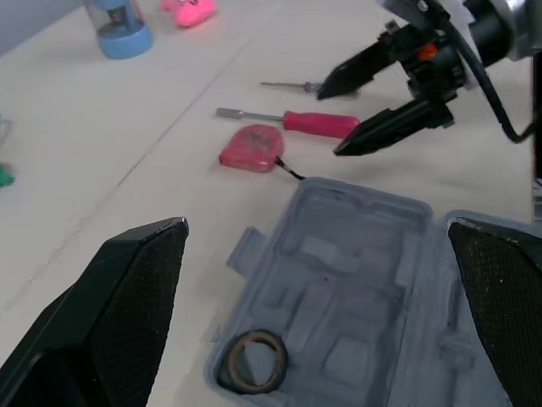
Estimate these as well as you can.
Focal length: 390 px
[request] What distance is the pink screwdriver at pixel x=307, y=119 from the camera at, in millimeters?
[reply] About 420 millimeters.
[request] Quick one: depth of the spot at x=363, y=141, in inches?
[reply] About 11.1 inches.
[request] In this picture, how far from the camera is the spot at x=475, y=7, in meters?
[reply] About 0.262 meters.
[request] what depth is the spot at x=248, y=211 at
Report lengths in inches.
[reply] About 14.1 inches.
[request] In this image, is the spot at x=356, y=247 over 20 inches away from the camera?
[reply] No.
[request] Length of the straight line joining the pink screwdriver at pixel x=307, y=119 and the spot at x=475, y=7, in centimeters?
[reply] About 19.5 centimeters.
